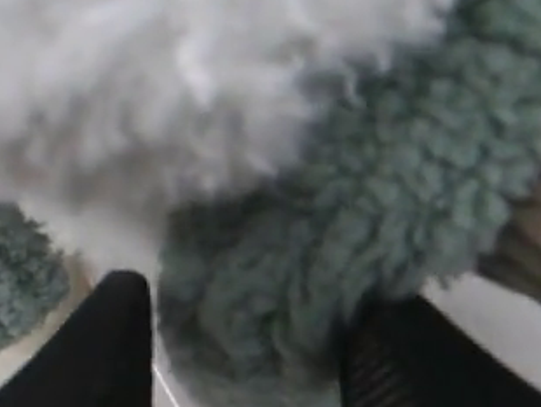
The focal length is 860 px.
Estimate the camera's range to the scarf at (423, 180). A rough figure will do.
approx. 10 centimeters
Given 3.5 centimeters, is pixel (138, 140) nearer the camera than that? Write 1 for yes and 0 for no.
0
Distance from pixel (283, 381) to the scarf at (423, 180)? A rough figure will do.
approx. 4 centimeters
